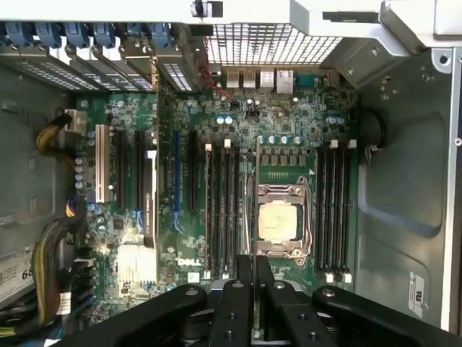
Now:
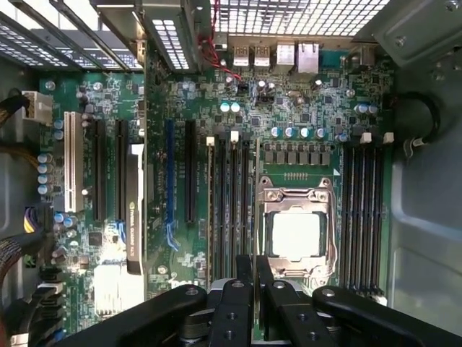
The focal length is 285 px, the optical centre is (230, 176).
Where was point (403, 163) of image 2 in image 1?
[366, 165]
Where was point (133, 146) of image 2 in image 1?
[148, 151]
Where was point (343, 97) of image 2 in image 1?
[317, 110]
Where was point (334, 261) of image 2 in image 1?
[310, 244]
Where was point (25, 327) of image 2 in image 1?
[68, 289]
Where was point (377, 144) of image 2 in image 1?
[345, 149]
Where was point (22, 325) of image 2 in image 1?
[66, 287]
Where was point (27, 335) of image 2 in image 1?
[69, 293]
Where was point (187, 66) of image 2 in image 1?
[190, 89]
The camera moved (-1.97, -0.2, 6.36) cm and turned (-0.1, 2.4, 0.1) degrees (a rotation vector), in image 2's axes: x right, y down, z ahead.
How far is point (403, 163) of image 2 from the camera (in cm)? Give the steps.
Same point in image 1: (366, 165)
Lens distortion: small
With the camera's turn undone = (366, 165) rotated by (0.1, -2.4, -0.1) degrees = (352, 164)
Parallax in x = 352 - 403 = -51 px
Pixels from centre = 352 - 230 = 122 px
Depth = (focal length × move right - pixels from centre × move ahead) / parallax = (285 × (-1.97) - 122 × 6.36) / (-51) = (-561.45 - 775.92) / (-51) = -1337.37 / (-51) = 26.2 cm
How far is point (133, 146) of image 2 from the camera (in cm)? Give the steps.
Same point in image 1: (148, 151)
Lens distortion: small
With the camera's turn undone = (148, 151) rotated by (0.1, -2.4, -0.1) degrees = (135, 150)
Parallax in y = 150 - 146 = 4 px, too small to triangulate
Depth ≈ 19.1 cm
